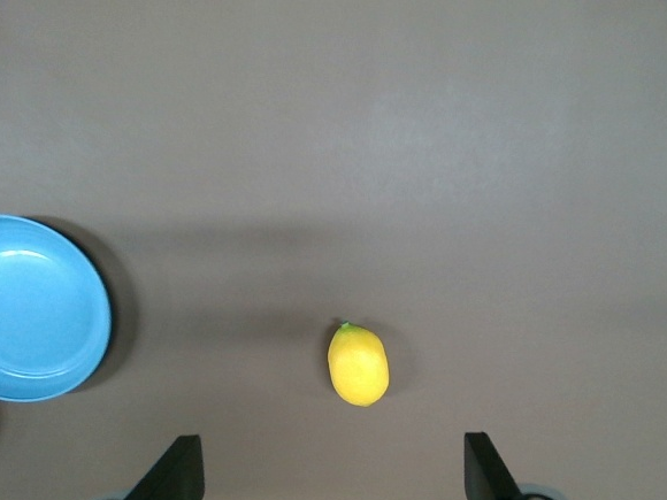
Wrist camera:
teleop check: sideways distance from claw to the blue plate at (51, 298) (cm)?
32.0 cm left.
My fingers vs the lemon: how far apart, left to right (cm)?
0.7 cm right.
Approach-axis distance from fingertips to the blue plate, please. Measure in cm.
31.1 cm.
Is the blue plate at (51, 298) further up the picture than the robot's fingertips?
Yes.
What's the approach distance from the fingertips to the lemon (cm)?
27.1 cm.
